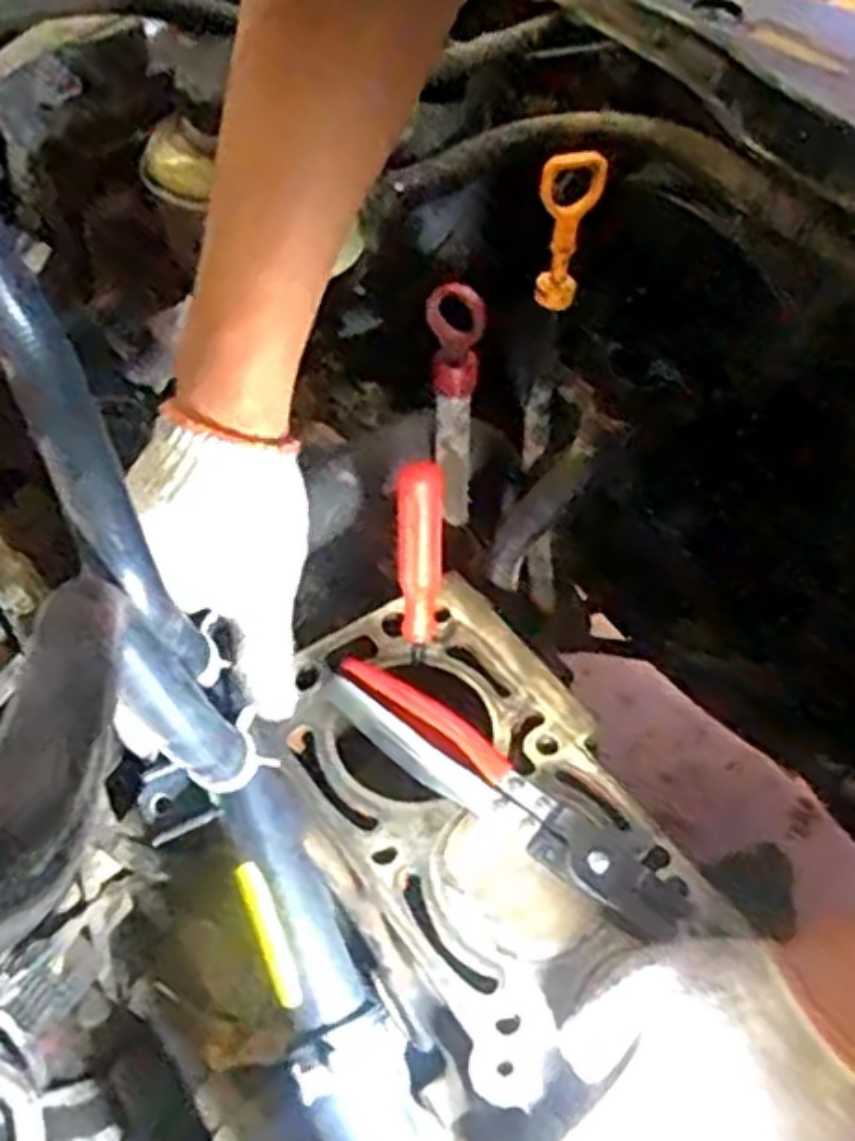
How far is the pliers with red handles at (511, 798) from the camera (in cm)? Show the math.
Opposite edges: (338, 668), (688, 918)
Physical size: about 20.9 cm
Size in pixels = sqrt((688 - 338)^2 + (918 - 668)^2) = 430 px
Focal length: about 1040 px
Distance = focal length * physical size / size in pixels = 1040 * 20.9 / 430 = 50.5 cm
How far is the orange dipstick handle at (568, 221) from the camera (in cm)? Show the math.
Opposite edges: (579, 150), (551, 312)
Physical size: about 8.1 cm
Size in pixels = sqrt((579 - 551)^2 + (312 - 150)^2) = 164 px
Distance = focal length * physical size / size in pixels = 1040 * 8.1 / 164 = 51.4 cm
